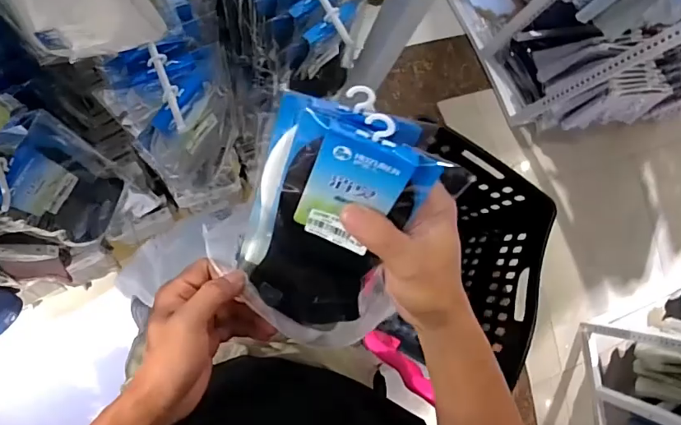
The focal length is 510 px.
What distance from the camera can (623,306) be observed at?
1.759 meters

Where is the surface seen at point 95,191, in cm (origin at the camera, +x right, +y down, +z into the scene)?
(-27.1, -3.4, 52.6)

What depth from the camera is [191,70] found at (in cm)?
39.0

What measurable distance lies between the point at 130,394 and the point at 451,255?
0.831ft

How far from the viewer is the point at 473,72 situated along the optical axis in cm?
182.2

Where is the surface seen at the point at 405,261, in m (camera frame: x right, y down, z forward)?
(0.042, 0.030, 0.328)

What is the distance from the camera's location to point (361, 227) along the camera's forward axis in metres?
0.321

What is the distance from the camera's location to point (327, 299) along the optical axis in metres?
0.414

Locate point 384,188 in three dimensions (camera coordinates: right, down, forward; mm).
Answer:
(27, -15, 313)

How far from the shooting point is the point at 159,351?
1.074ft

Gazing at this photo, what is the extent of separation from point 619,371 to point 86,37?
2.084 meters

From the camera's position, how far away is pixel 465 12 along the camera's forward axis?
5.797 ft

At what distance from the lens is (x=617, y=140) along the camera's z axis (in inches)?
71.05

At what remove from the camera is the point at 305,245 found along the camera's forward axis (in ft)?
1.209

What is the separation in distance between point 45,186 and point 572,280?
178.2cm
